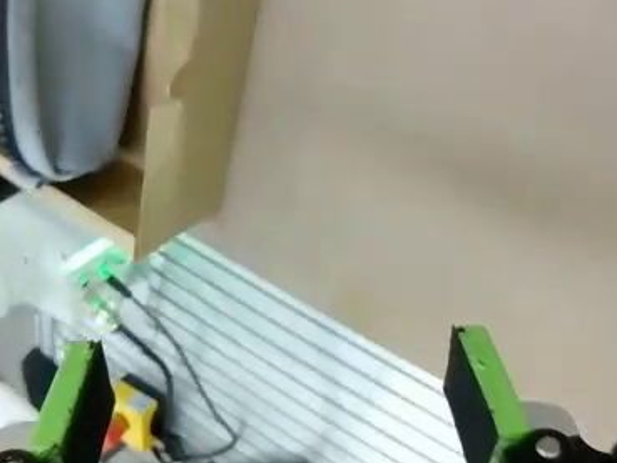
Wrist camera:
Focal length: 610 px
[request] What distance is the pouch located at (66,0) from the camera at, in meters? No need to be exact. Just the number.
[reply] 0.33
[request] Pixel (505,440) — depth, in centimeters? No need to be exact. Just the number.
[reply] 10
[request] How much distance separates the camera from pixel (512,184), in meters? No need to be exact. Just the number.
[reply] 0.32
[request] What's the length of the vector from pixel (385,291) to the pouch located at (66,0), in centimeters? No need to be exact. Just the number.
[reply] 27
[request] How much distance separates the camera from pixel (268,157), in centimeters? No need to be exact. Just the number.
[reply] 39
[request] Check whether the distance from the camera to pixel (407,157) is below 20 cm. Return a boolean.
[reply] False
